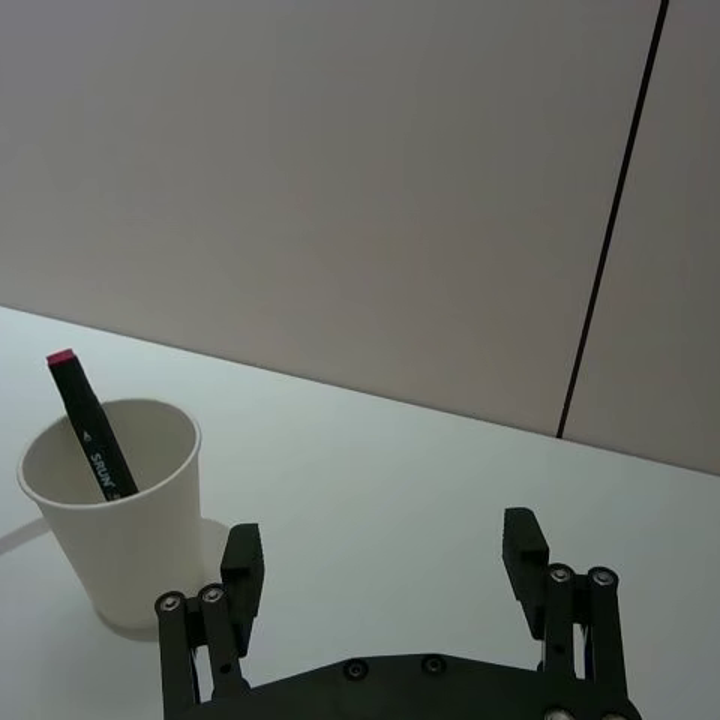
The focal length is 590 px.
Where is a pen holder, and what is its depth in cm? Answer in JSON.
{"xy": [134, 548], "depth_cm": 29.3}
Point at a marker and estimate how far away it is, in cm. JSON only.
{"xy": [87, 416], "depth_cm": 31.9}
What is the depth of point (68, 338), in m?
0.614
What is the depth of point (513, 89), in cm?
37.4
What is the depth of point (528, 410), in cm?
49.1
